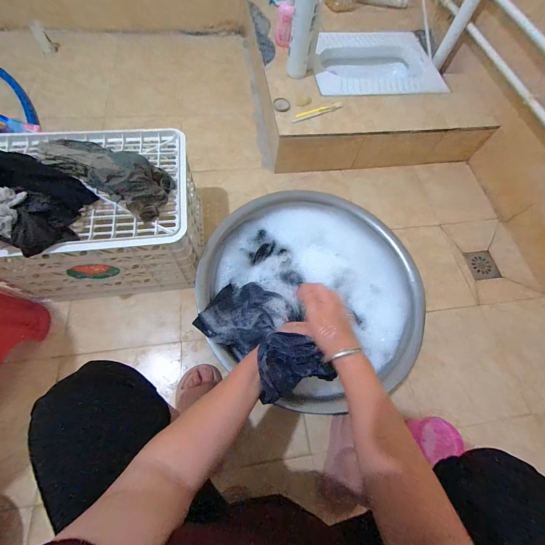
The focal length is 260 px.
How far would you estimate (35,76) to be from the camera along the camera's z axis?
3.540ft

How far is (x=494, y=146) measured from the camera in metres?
1.00

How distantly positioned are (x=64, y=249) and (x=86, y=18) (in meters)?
1.45

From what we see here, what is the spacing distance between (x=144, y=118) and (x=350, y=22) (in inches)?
41.85

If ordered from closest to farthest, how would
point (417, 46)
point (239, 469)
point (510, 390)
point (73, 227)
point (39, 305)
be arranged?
point (73, 227), point (239, 469), point (39, 305), point (510, 390), point (417, 46)

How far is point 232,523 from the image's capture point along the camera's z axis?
33.3 centimetres

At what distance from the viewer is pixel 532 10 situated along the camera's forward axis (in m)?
0.89

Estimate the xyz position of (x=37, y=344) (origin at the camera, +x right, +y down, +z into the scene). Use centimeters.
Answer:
(-63.5, 19.2, 70.6)

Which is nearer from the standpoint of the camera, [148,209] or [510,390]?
[148,209]

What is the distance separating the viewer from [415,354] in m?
0.61

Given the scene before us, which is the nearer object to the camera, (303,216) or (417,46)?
(303,216)

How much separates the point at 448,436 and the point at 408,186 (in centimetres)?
85.3

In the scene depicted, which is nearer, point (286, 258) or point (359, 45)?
point (286, 258)

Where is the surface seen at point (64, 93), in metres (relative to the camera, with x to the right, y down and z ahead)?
(-0.863, -0.745, 1.058)

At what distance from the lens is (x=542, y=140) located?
843 millimetres

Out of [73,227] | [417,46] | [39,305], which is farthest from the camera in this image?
[417,46]

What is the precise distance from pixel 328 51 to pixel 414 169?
63.7 centimetres

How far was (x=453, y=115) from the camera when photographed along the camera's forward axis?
0.96 metres

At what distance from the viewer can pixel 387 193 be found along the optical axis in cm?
101.8

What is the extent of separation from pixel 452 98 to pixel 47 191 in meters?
1.32

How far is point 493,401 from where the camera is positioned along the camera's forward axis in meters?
0.76

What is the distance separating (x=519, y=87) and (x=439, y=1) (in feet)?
2.03

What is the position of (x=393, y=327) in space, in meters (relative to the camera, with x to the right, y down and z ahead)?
(0.293, 0.131, 0.649)
